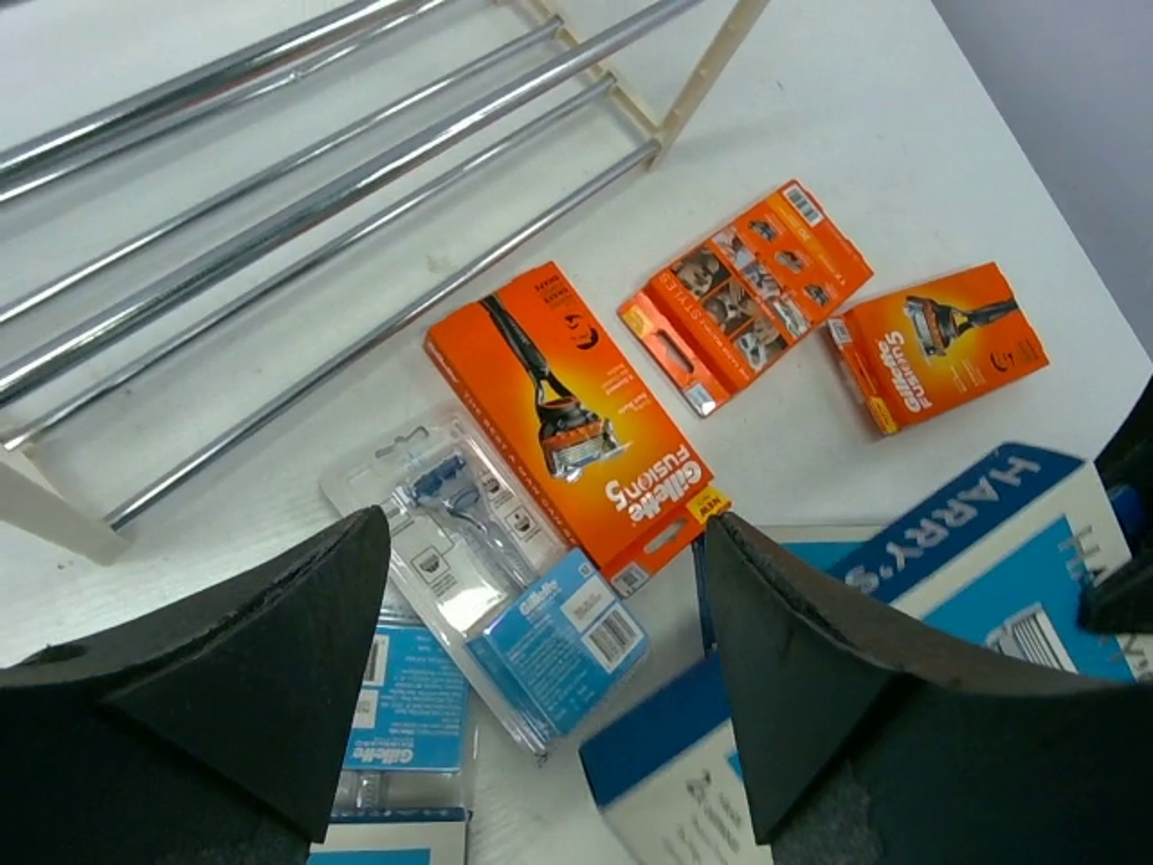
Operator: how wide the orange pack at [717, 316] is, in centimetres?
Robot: About 9.6 cm, judging by the image.
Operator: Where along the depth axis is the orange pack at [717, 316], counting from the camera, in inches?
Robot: Depth: 19.2 in.
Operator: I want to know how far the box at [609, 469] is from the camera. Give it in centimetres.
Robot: Maybe 42.9 cm.
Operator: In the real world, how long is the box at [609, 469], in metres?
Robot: 0.193 m, roughly.
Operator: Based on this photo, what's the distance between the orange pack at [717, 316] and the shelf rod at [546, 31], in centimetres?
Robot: Somewhere around 25.2 cm.
